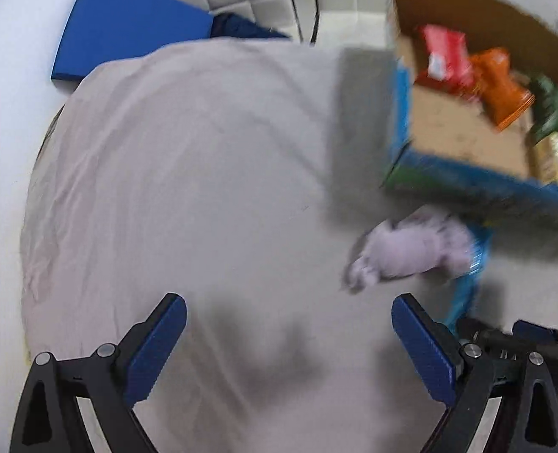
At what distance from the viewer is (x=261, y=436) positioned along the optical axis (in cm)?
21.4

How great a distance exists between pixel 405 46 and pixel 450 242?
0.820 feet

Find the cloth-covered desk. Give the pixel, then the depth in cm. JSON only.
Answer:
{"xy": [184, 186], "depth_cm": 26.9}

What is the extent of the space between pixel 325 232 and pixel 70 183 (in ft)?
1.21

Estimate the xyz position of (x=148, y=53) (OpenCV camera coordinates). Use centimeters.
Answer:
(-32.0, -41.0, 46.0)

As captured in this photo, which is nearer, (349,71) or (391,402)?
(391,402)

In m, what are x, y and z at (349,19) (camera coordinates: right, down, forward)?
(0.218, -0.659, 0.605)

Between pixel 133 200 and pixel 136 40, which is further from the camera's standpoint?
pixel 136 40

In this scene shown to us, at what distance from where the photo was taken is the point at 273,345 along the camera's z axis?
23.2 cm

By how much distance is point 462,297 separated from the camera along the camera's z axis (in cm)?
19.2

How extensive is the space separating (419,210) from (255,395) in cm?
24.2

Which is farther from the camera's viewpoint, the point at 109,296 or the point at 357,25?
the point at 357,25

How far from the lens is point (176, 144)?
0.28 meters

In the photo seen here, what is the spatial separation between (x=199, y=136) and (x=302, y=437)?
355 mm

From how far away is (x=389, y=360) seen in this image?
0.21 meters

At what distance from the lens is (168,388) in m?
0.24

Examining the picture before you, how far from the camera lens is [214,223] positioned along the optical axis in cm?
25.8

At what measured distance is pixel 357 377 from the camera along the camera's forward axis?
21.4cm
